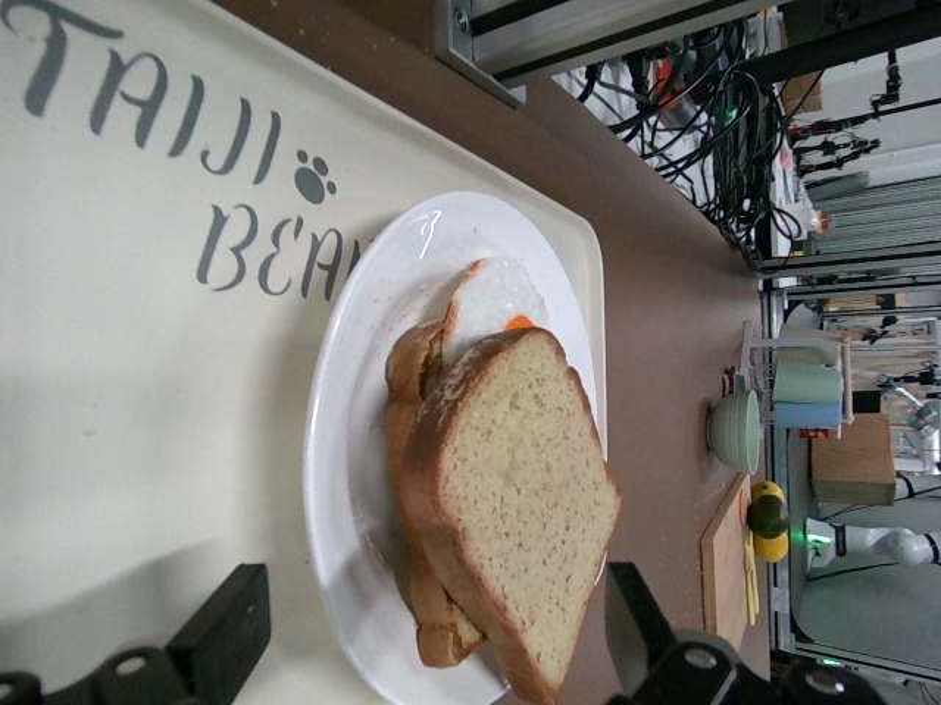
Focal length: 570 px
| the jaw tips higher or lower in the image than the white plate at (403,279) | lower |
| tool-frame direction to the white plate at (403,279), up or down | up |
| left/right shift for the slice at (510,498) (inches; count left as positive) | -0.9 |
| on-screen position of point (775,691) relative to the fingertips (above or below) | below |
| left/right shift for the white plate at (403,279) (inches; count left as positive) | 0.7 |
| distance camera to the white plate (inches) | 9.1 |
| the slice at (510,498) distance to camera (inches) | 8.7 |
